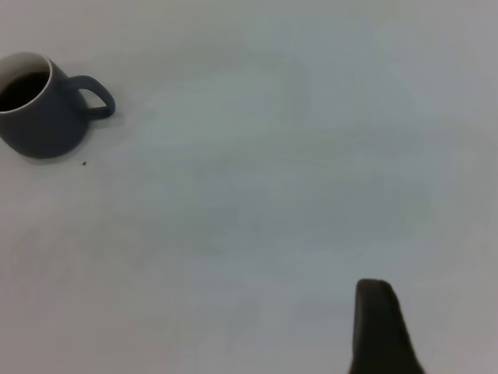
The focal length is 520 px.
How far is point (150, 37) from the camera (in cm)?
63.5
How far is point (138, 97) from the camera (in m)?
0.593
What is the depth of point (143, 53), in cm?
62.4
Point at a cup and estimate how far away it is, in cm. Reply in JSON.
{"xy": [48, 105], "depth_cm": 51.2}
